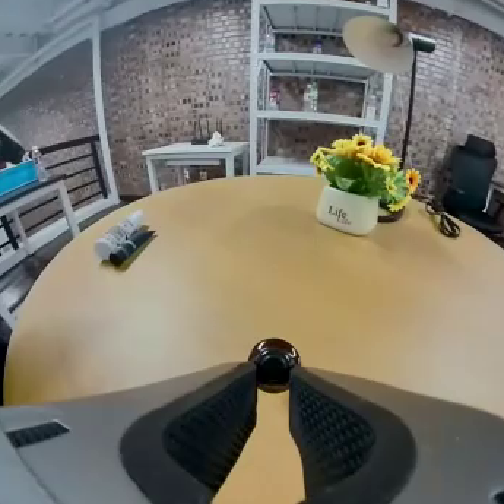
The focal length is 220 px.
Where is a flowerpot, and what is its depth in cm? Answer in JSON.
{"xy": [346, 212], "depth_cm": 40.8}
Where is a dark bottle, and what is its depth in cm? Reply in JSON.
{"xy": [272, 365], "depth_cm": 10.7}
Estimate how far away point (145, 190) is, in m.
2.750
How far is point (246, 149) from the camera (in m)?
2.003
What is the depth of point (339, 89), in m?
1.791
